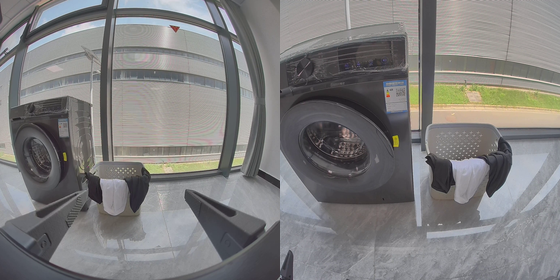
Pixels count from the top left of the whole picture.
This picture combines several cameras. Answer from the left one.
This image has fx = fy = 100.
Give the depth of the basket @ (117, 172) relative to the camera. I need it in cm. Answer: Roughly 88.0 centimeters from the viewpoint.
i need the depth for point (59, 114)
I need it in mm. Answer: I'd estimate 512 millimeters.
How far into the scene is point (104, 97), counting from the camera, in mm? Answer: Looks like 898 millimeters.
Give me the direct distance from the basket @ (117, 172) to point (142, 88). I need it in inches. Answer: I'd say 34.1 inches.
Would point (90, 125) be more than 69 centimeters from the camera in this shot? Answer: Yep.
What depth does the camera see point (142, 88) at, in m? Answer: Estimated at 1.036 meters.
